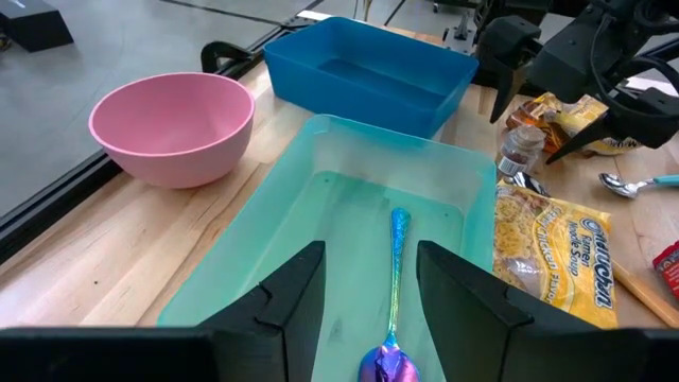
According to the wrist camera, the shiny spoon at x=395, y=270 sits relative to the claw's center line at 0.111 m down.
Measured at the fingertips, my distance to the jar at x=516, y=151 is 0.338 m.
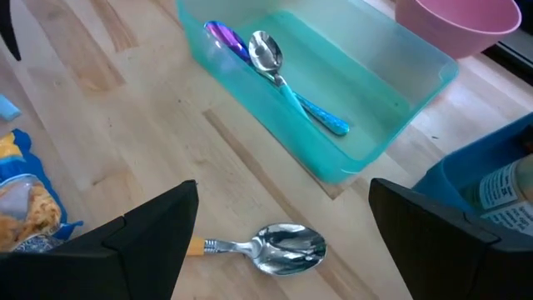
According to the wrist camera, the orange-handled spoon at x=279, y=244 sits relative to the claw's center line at 0.091 m down.
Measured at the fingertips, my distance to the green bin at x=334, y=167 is 0.129 m.
